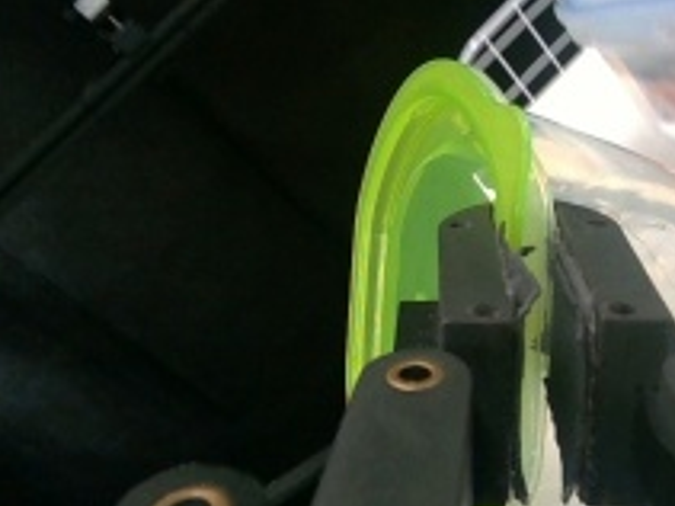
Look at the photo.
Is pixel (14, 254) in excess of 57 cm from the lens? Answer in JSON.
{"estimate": true}
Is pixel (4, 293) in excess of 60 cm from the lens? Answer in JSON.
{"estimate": true}
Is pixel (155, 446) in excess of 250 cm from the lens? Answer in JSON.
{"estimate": false}
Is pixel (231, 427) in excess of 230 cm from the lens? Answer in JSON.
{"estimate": false}
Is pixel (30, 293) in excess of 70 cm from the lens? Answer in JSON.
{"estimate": true}
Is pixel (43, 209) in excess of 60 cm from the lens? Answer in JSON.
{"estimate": true}
